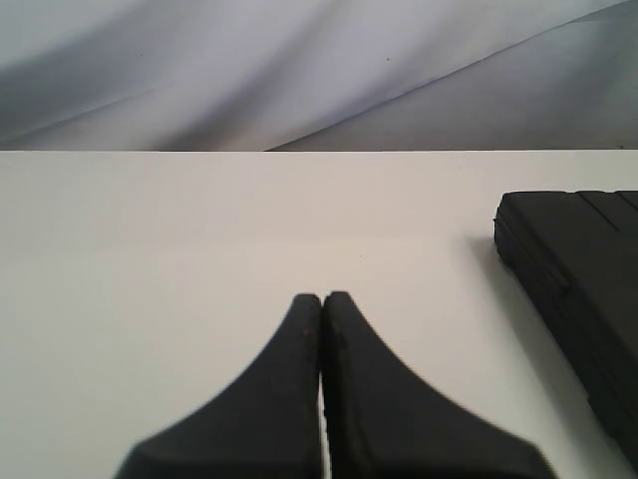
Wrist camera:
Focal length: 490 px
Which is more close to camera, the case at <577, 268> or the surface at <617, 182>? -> The case at <577, 268>
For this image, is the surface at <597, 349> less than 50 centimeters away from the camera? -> Yes
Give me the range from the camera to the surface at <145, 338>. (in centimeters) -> 37.5 centimeters
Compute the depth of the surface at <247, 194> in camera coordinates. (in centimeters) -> 57.8 centimeters
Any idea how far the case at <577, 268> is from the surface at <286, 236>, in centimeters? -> 26.3 centimeters
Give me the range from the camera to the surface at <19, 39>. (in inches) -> 31.7 inches
